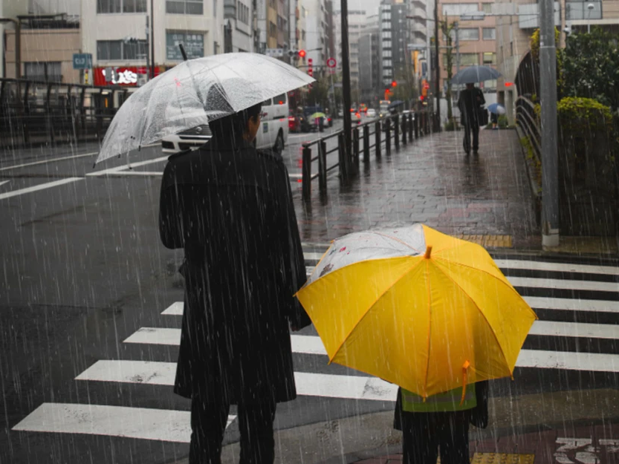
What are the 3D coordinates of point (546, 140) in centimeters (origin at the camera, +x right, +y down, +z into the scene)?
(313, -121, 1105)

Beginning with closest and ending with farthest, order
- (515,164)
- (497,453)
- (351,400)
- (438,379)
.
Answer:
(438,379) < (497,453) < (351,400) < (515,164)

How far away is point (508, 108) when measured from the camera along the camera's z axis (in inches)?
2751

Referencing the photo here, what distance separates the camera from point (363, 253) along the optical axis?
9.84ft

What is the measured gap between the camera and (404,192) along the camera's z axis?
16.0 m

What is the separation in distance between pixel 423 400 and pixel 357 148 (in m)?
17.5

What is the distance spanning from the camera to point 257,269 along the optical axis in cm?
341

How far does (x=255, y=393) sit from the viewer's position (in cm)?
344

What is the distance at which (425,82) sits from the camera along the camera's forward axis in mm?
75850

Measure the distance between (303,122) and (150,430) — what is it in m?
51.7

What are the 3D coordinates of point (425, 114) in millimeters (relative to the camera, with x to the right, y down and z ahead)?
(5337, -5407, 38795)

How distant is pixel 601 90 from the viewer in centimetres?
1889

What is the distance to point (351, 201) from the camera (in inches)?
598

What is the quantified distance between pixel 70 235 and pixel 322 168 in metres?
5.92

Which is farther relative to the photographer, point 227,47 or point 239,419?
point 227,47

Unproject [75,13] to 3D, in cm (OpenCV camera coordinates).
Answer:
(-1775, -1659, 6520)

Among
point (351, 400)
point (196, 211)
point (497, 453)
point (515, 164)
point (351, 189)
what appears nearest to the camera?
point (196, 211)

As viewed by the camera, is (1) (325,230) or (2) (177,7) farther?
(2) (177,7)

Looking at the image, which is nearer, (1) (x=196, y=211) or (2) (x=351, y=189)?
(1) (x=196, y=211)

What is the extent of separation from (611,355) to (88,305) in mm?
4845

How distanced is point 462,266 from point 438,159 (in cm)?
2027

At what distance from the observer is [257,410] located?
348 cm

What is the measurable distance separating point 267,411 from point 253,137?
3.70 feet
